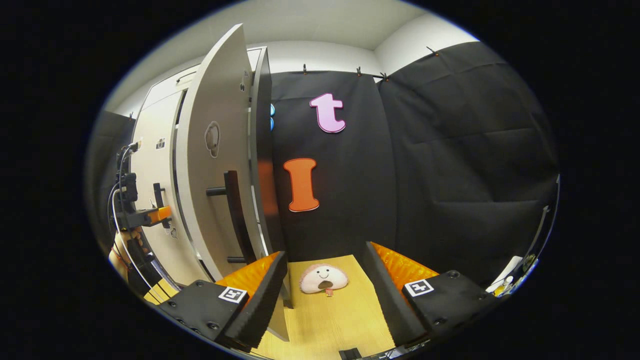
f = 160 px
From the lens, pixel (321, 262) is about 33.7 in away.
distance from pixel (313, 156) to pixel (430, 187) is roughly 28.6 in
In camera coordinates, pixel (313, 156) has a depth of 35.3 in.
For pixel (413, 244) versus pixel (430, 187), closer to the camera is pixel (430, 187).
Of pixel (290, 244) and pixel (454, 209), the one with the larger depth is pixel (290, 244).
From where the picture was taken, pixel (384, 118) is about 38.3 in away.
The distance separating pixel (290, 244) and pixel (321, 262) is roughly 9.0 in.
